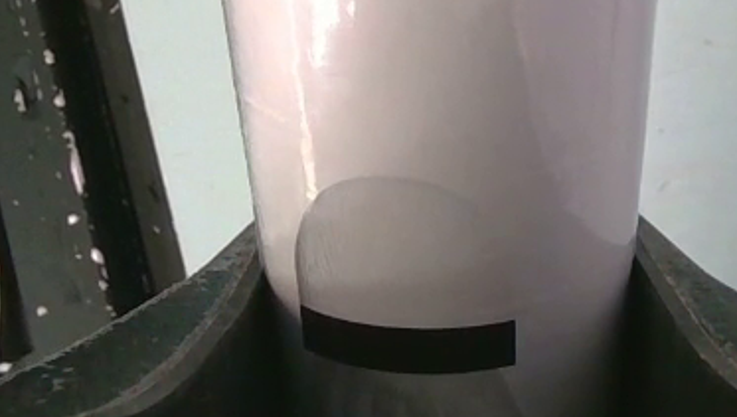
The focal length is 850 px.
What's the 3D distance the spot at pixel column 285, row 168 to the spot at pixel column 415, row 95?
approximately 0.019 metres
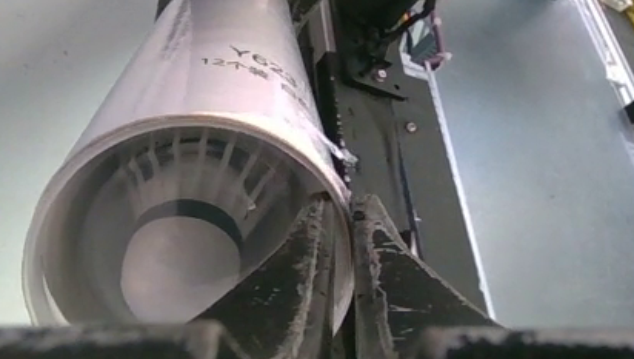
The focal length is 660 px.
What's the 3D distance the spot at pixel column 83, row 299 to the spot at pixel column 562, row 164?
approximately 0.642 metres
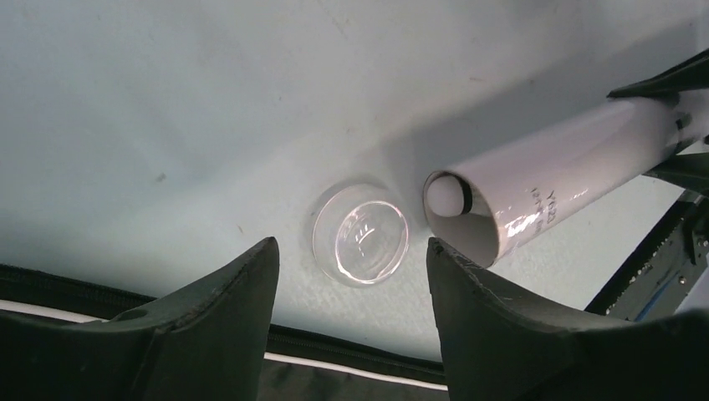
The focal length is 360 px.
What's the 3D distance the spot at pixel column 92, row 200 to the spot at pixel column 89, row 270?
approximately 0.032 metres
